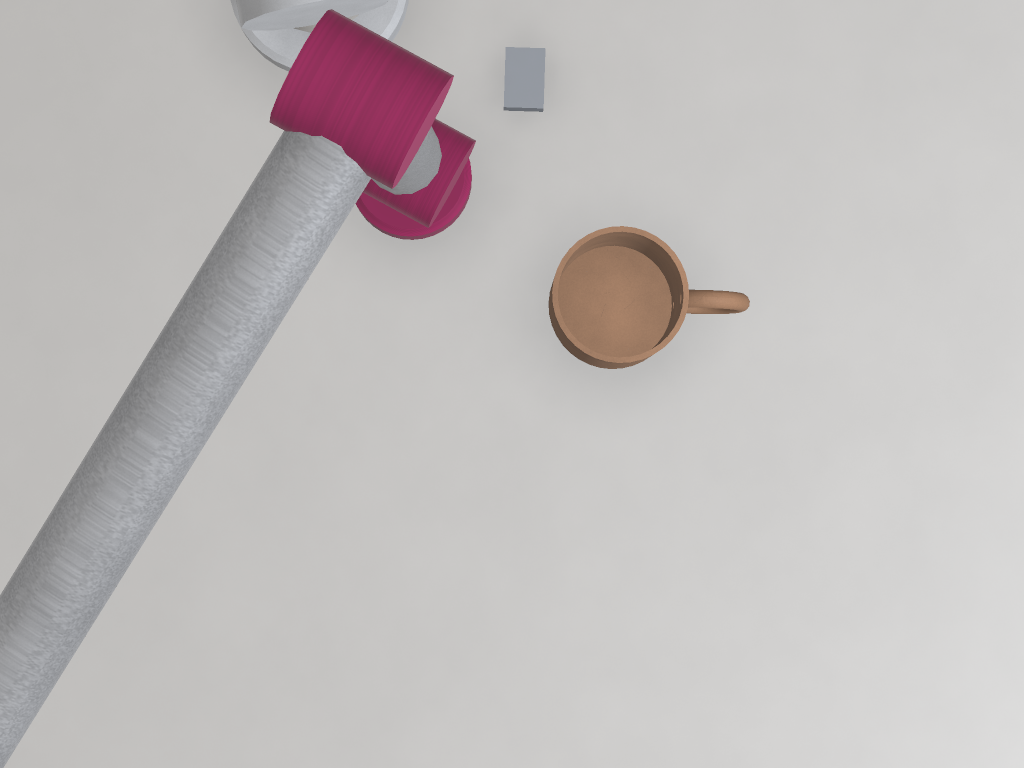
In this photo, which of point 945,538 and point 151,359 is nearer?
point 151,359

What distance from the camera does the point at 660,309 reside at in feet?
5.87

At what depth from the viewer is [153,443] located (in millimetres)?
1309

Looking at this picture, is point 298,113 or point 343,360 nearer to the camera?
point 298,113

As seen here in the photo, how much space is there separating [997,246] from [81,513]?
2.204 feet

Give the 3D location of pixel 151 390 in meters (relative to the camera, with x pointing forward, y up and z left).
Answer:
(1.306, -0.003, 0.150)

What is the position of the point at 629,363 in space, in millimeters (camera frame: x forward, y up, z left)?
(1701, 11, -64)

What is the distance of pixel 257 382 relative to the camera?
5.871 feet

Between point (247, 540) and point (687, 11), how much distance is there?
39.4cm

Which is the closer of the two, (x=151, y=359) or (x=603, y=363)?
(x=151, y=359)

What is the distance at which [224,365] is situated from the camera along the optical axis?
4.264 ft

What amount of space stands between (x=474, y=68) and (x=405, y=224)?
106 millimetres

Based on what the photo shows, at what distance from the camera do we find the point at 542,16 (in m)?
1.79

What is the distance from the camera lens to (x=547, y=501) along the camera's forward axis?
70.42 inches

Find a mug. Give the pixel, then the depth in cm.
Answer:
(626, 297), 178.8 cm

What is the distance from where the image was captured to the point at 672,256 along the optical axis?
5.504 feet

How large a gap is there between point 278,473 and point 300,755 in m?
0.16

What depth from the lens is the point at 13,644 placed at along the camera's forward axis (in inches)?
52.76
